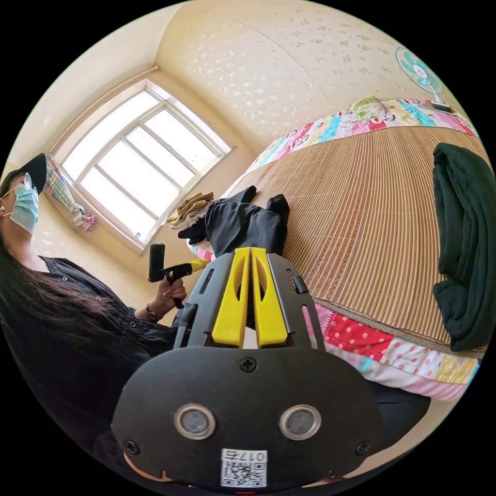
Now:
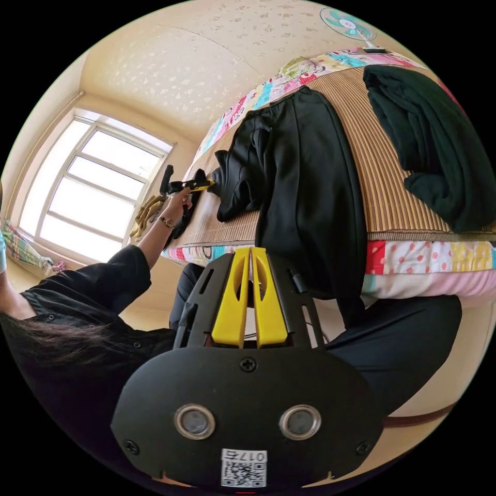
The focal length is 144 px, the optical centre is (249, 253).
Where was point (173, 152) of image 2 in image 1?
[231, 154]
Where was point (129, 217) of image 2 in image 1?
[171, 201]
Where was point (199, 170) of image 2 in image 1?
[252, 186]
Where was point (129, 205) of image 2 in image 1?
[175, 190]
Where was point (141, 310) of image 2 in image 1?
[151, 287]
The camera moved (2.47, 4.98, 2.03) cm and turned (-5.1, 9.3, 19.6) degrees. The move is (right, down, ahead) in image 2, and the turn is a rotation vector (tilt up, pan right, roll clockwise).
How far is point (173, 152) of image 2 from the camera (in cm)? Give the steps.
In image 1: (231, 154)
Lens distortion: too large to triangulate
Depth by eye ≈ 157.7 cm
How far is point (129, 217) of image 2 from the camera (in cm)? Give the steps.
In image 1: (171, 201)
Lens distortion: too large to triangulate
Depth by eye ≈ 149.2 cm
